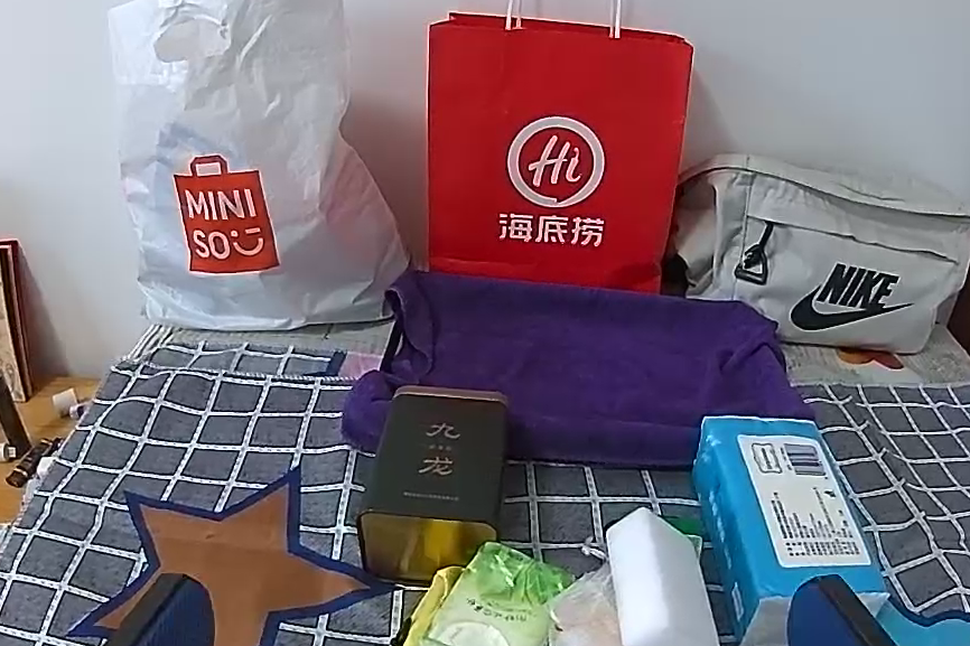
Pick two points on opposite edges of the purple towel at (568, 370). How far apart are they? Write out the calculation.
Actual size ≈ 34.6 cm
Endpoints: (381, 360), (793, 384)
Size in the image = √((793 − 381)² + (384 − 360)²) = 413 px
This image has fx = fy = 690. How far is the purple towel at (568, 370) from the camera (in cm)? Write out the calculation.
Depth = focal length × actual size ÷ size in the image = 690 × 34.6 ÷ 413 = 57.8 cm
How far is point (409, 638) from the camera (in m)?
0.348
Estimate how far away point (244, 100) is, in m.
0.466
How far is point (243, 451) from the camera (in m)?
0.487
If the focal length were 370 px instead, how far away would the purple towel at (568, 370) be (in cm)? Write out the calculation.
Depth = focal length × actual size ÷ size in the image = 370 × 34.6 ÷ 413 = 31.0 cm
